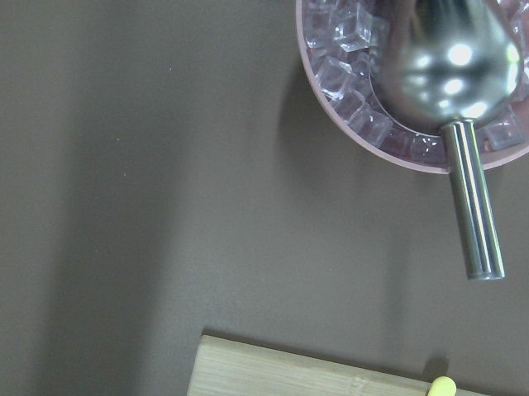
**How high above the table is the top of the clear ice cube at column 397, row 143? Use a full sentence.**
Measured up from the table, the highest point of the clear ice cube at column 397, row 143 is at 7.7 cm.

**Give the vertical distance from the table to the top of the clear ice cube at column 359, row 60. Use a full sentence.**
Measured up from the table, the highest point of the clear ice cube at column 359, row 60 is at 6.3 cm.

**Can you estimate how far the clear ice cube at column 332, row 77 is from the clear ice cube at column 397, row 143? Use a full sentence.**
The segment joining the clear ice cube at column 397, row 143 and the clear ice cube at column 332, row 77 has a length of 6.5 cm.

